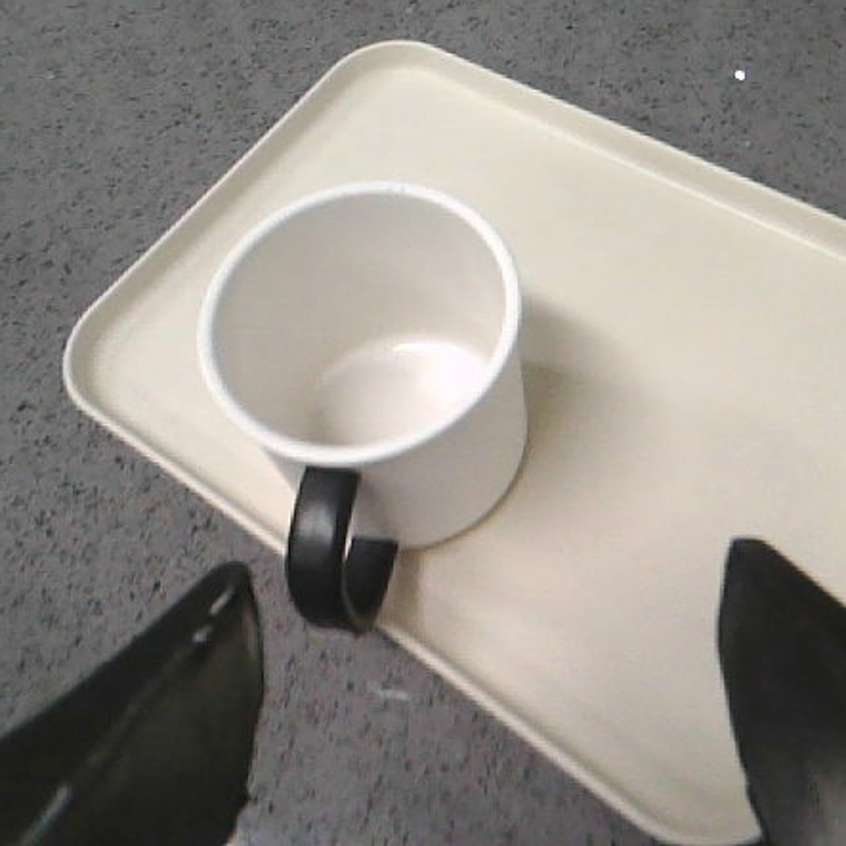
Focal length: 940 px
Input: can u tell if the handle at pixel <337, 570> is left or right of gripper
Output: Left
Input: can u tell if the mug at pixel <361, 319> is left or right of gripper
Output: Left
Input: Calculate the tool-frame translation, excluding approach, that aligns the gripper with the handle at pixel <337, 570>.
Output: Left 43 mm, down 70 mm
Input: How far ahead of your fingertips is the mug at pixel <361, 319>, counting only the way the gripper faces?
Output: 229 mm
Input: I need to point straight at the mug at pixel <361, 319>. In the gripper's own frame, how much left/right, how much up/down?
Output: Left 48 mm, down 34 mm
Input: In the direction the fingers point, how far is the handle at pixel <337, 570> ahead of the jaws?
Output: 120 mm
